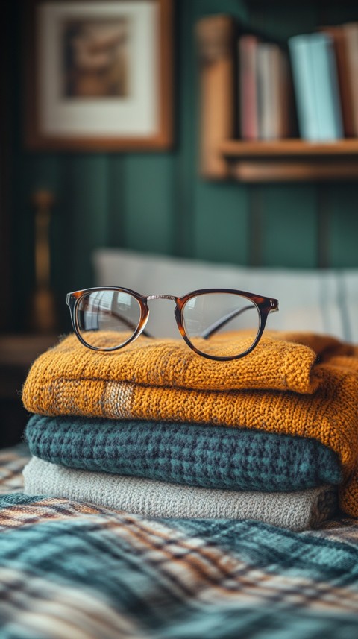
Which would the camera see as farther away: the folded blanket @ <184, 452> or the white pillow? white pillow
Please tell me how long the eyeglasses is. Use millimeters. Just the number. 140
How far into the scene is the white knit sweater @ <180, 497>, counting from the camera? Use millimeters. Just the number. 679
